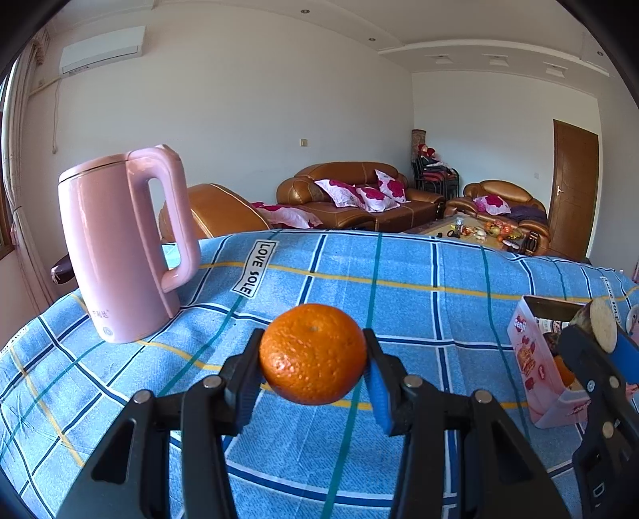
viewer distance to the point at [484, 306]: 9.9 inches.
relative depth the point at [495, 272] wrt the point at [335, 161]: -100.2 inches.
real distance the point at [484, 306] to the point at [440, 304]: 2.5 inches.
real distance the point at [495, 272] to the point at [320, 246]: 9.9 inches.
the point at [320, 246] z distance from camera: 13.2 inches.
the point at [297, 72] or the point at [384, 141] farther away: The point at [384, 141].
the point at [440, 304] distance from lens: 10.4 inches.
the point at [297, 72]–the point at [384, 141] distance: 69.7 inches.
